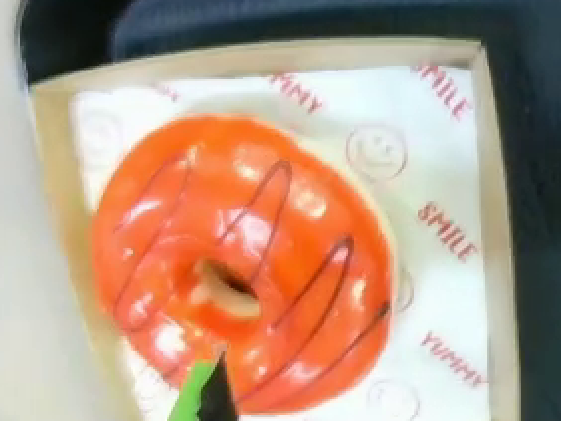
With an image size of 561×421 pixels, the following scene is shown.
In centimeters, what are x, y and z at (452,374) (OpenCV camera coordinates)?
(5.1, 5.0, 21.1)

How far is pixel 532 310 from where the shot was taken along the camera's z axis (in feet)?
0.694

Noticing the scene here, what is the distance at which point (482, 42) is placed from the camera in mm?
187

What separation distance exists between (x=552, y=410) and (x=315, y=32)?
5.68 inches

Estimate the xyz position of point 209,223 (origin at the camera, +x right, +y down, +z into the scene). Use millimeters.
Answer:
(-19, 3, 193)

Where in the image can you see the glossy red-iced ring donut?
(243,261)

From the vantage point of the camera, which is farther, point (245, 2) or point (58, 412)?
point (58, 412)

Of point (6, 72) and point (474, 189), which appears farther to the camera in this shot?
point (6, 72)

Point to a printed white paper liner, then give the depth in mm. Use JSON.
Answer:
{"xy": [482, 282], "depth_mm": 197}

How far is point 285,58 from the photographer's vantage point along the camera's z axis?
18.7 centimetres

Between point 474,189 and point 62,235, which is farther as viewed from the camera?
point 62,235

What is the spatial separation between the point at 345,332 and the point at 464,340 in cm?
3.8

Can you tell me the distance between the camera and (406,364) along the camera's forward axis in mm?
215

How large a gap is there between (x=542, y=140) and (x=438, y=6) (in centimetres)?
4.7

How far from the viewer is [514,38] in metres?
0.184

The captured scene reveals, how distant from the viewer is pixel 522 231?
0.666ft

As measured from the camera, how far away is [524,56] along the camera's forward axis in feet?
0.607

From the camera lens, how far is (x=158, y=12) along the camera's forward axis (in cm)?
21.6
